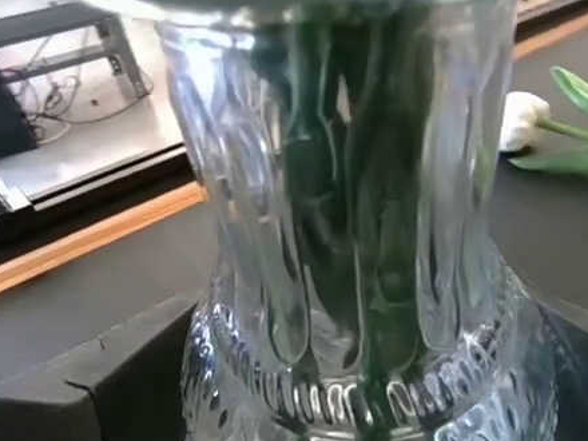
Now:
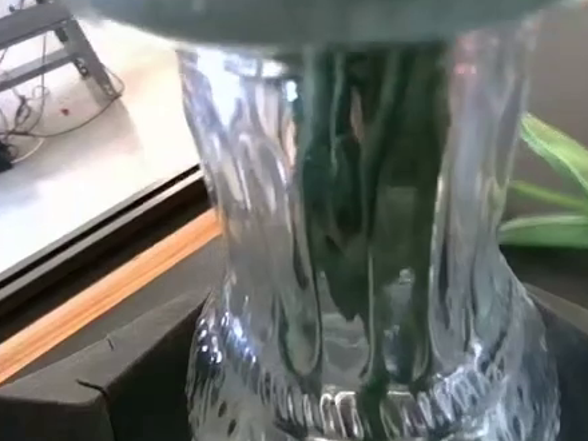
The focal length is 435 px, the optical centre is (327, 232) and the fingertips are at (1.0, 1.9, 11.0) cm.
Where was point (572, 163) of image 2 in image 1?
out of view
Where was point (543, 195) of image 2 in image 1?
[577, 136]
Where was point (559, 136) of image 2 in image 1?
out of view
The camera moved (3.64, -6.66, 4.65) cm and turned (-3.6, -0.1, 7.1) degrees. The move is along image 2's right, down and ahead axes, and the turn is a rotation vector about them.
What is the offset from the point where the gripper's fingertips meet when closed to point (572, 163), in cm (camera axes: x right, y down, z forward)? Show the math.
In image 1: out of view, so can't triangulate
Depth ≈ 17.0 cm
Right of the camera = (x - centre x) * depth / focal length = (572 - 327) * 17.0 / 435 = 9.6 cm
Down from the camera = (y - centre y) * depth / focal length = (163 - 232) * 17.0 / 435 = -2.7 cm
Offset = (right, down, depth) - fingertips = (9.6, -2.7, 17.0) - (1.0, 1.9, 11.0) = (8.6, -4.6, 6.0) cm
Between the fingers? no
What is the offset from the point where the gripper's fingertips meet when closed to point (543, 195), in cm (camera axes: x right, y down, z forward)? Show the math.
In image 1: (577, 136)
Lens distortion: small
Without the rotation = (577, 136) rotated by (3.6, 0.1, -7.1) degrees = (567, 76)
Disparity in y = 76 - 195 = -119 px
Pixels from centre = 76 - 232 = -156 px
Depth = (focal length * move down - pixels from centre * move ahead) / disparity = (435 * (-6.66) - (-156) * 4.65) / (-119) = (-2897.1 - (-725.4)) / (-119) = -2171.7 / (-119) = 18.2 cm
Right of the camera = (x - centre x) * depth / focal length = (543 - 327) * 18.2 / 435 = 9.0 cm
Down from the camera = (y - centre y) * depth / focal length = (195 - 232) * 18.2 / 435 = -1.5 cm
Offset = (right, down, depth) - fingertips = (9.0, -1.5, 18.2) - (1.0, 1.9, 11.0) = (8.0, -3.4, 7.2) cm
Between the fingers? no
